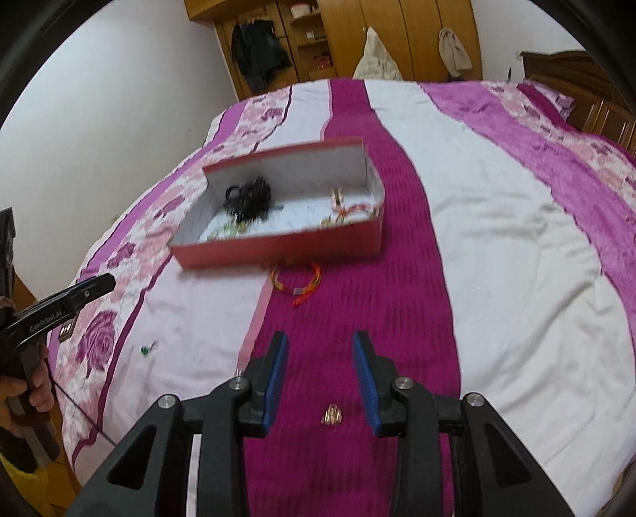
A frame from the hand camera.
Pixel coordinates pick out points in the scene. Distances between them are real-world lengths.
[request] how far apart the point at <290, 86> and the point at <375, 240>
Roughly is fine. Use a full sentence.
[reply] The Euclidean distance from the point at <290, 86> to the point at <375, 240> measures 125 cm.
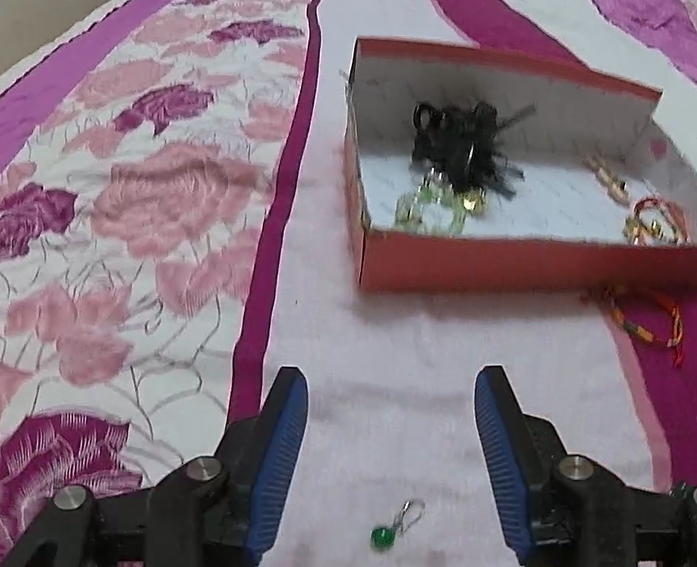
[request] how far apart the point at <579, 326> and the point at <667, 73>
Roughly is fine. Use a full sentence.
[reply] The Euclidean distance from the point at <579, 326> to the point at <667, 73> measures 64 cm.
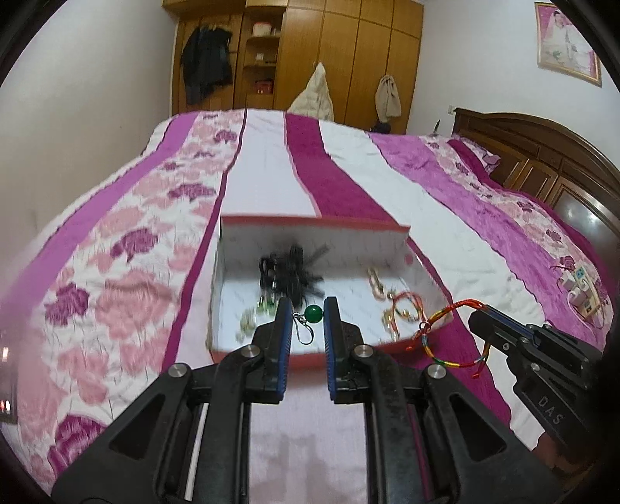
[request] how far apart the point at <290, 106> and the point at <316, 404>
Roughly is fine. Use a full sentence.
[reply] The Euclidean distance from the point at <290, 106> to the point at <316, 404> measures 260 cm.
